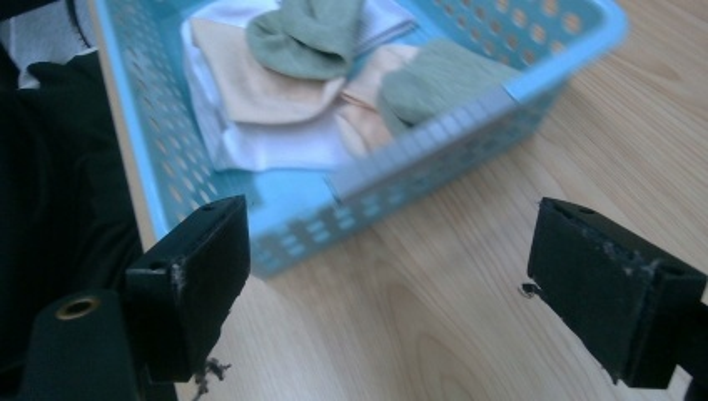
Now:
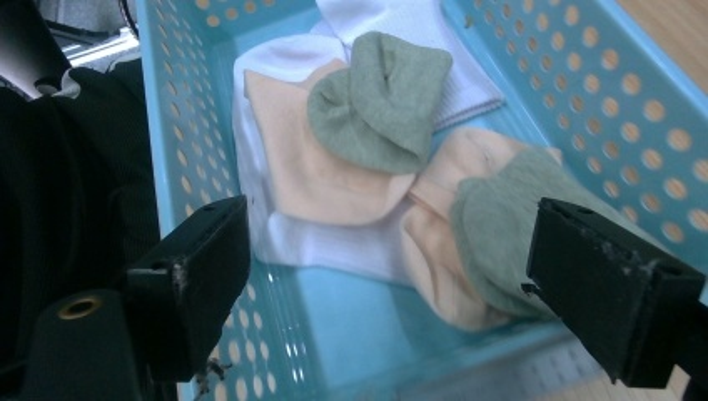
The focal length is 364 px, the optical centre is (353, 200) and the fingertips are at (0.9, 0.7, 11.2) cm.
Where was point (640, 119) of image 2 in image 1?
out of view
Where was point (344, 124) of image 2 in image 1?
[280, 48]
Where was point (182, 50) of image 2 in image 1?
[136, 21]
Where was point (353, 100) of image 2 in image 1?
[285, 28]
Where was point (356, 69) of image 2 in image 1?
[285, 4]
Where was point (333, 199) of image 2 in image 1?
[276, 106]
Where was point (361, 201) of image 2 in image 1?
[301, 105]
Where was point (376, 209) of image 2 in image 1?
[315, 108]
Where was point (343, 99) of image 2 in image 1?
[277, 29]
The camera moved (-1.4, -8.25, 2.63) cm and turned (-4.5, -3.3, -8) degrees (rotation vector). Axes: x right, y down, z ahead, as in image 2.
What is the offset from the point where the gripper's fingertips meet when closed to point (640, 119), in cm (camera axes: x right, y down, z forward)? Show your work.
In image 1: out of view, so can't triangulate
Depth by eye ≈ 15.6 cm
Right of the camera = (x - centre x) · depth / focal length = (640 - 353) · 15.6 / 364 = 12.3 cm
Down from the camera = (y - centre y) · depth / focal length = (119 - 200) · 15.6 / 364 = -3.5 cm
From the fingertips = (right, down, depth) - fingertips = (12.3, -3.5, 15.6) - (0.9, 0.7, 11.2) = (11.4, -4.2, 4.4) cm
If I closed now, would that point be between the fingertips? no
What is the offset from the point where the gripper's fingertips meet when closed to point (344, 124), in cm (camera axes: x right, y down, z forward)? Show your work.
In image 1: (280, 48)
Lens distortion: small
Without the rotation = (280, 48) rotated by (4.5, 3.3, 8) degrees = (324, 7)
Shift in y = 7 - 124 = -117 px
Pixels from centre = 7 - 200 = -193 px
Depth = (focal length · move down - pixels from centre · move ahead) / shift = (364 · (-8.25) - (-193) · 2.63) / (-117) = (-3003 - (-507.59)) / (-117) = -2495.41 / (-117) = 21.3 cm
Right of the camera = (x - centre x) · depth / focal length = (344 - 353) · 21.3 / 364 = -0.5 cm
Down from the camera = (y - centre y) · depth / focal length = (124 - 200) · 21.3 / 364 = -4.4 cm
From the fingertips = (right, down, depth) - fingertips = (-0.5, -4.4, 21.3) - (0.9, 0.7, 11.2) = (-1.4, -5.1, 10.1) cm
If I closed now, would that point be between the fingertips? no
